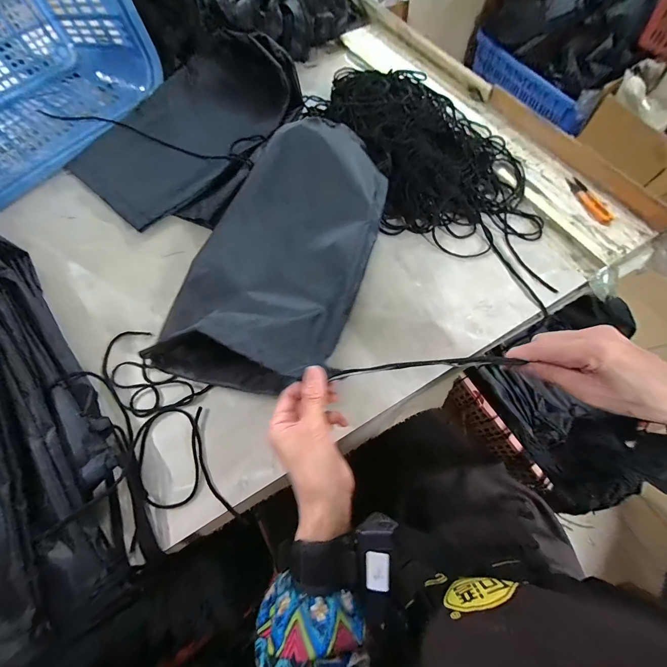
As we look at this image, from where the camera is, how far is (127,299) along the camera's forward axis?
1.506 feet

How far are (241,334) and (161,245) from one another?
28.8 cm

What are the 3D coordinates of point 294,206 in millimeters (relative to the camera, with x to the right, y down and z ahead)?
(-58, -188, 455)

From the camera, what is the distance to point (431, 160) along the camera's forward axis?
0.469m

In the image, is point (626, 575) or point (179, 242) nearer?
point (179, 242)

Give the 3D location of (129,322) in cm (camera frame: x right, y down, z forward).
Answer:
(-29.1, -1.6, 44.0)

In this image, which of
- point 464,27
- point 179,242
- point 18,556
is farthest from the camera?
point 464,27

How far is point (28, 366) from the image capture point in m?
0.356

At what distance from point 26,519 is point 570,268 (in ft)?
2.348

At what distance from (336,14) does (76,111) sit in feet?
1.942

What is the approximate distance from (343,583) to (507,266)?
1.449 feet

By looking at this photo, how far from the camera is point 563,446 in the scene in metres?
0.790

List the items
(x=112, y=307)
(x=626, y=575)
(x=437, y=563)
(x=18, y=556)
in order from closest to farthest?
(x=18, y=556) → (x=437, y=563) → (x=112, y=307) → (x=626, y=575)

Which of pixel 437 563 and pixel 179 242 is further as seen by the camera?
pixel 179 242

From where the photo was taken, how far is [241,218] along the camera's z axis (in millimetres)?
467

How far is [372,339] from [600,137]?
4.285ft

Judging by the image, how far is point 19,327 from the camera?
0.381 m

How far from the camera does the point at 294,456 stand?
27.2 cm

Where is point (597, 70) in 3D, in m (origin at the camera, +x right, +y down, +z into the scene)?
(0.939, -0.935, 1.095)

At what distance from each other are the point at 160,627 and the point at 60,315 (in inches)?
24.66

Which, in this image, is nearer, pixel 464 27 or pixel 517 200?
pixel 517 200

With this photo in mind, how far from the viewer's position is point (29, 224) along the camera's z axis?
1.673ft

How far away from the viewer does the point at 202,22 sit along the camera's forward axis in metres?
0.625
